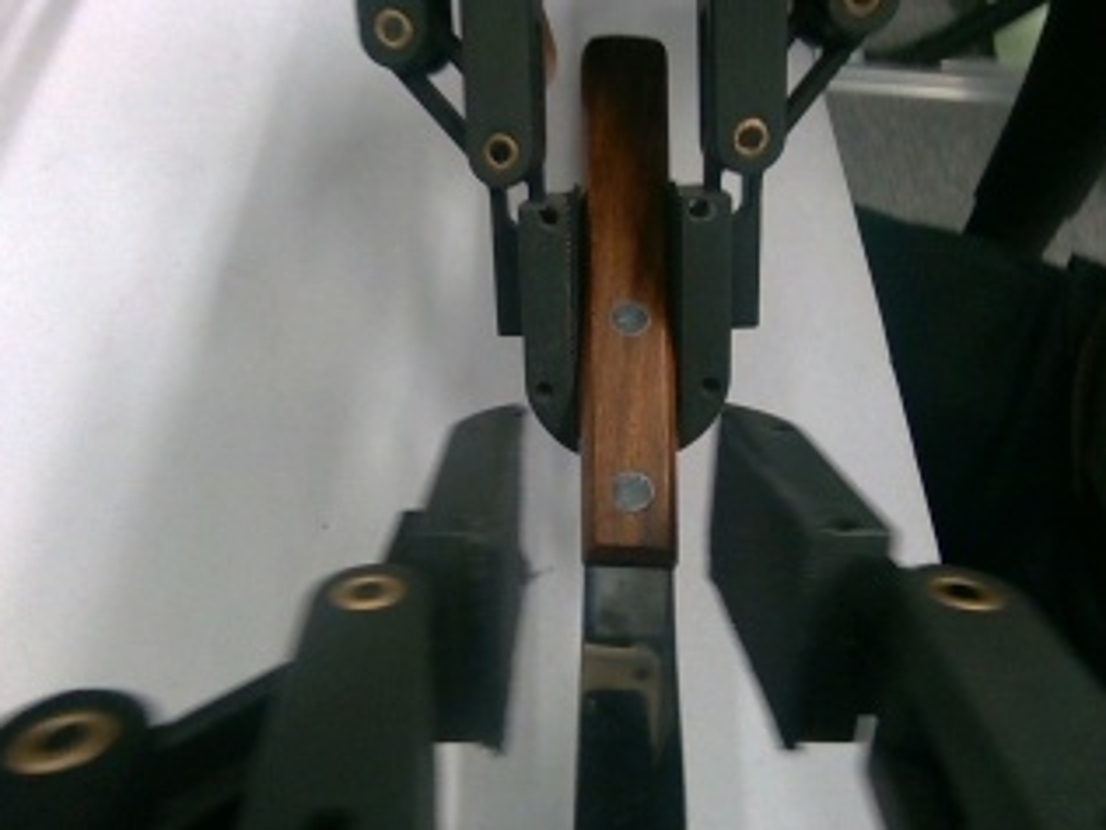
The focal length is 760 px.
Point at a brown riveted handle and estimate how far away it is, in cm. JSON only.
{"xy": [628, 407], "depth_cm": 9.6}
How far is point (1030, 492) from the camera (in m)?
0.246
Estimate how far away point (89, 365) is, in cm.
17.2
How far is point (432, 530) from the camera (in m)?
0.073
